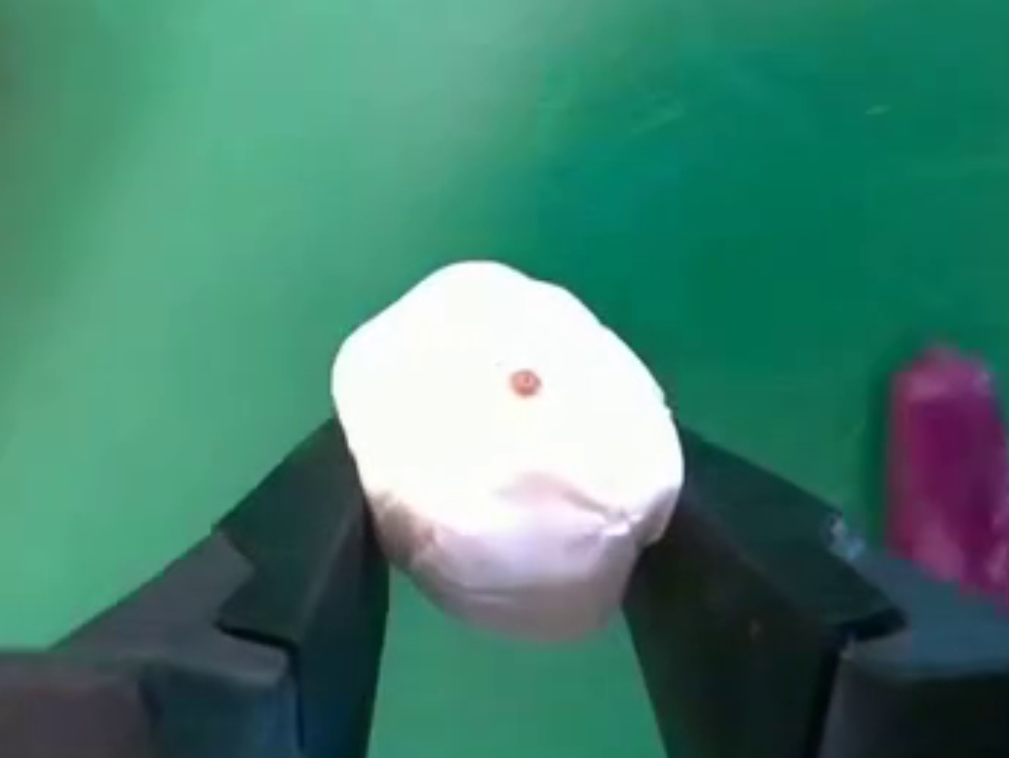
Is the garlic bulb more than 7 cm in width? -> No.
